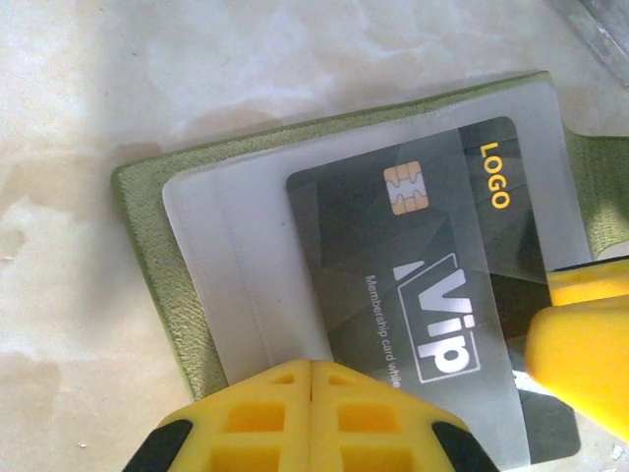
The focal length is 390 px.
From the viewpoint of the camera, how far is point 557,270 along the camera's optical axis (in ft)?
0.339

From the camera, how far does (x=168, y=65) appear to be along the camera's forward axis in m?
0.085

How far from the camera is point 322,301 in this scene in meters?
0.091

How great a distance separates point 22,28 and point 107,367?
2.66 inches

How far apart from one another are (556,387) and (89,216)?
0.322ft

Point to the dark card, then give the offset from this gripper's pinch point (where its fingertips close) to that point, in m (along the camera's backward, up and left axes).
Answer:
[394,285], offset (0.000, 0.023, -0.020)

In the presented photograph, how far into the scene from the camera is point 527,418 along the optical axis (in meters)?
0.101

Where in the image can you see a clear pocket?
[226, 255]

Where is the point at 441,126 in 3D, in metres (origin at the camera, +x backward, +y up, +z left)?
(-0.099, 0.029, -0.034)

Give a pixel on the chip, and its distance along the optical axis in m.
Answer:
[406,187], 0.095 m

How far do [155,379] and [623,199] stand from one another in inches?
6.39

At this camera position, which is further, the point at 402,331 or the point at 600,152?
the point at 600,152

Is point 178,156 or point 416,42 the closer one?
point 178,156

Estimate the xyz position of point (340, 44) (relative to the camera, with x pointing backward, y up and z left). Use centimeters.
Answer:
(-10.5, 5.3, -0.9)

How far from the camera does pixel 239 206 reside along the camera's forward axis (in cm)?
8.5

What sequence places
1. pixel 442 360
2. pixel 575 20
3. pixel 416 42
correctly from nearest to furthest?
1. pixel 442 360
2. pixel 416 42
3. pixel 575 20

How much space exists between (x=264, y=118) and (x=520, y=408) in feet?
0.326

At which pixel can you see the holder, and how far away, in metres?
(147, 247), 0.082 metres

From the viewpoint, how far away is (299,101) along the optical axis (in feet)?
0.326

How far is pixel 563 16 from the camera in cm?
15.5

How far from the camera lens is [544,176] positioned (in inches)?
4.13
